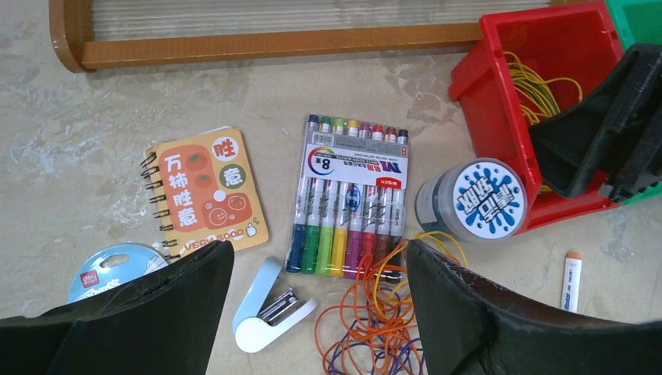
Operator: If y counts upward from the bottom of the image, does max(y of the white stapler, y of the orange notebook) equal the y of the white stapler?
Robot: No
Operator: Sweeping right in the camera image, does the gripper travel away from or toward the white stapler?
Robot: Away from
